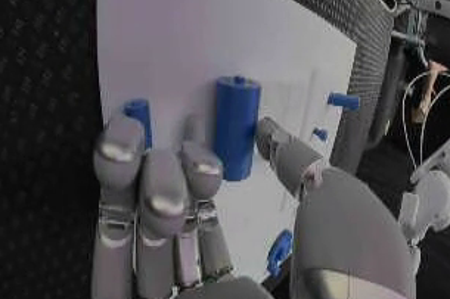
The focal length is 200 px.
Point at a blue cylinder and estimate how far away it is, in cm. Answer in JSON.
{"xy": [236, 97], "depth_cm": 13.1}
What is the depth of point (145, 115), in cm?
10.0
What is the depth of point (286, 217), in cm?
33.0
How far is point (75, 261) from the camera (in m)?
0.115
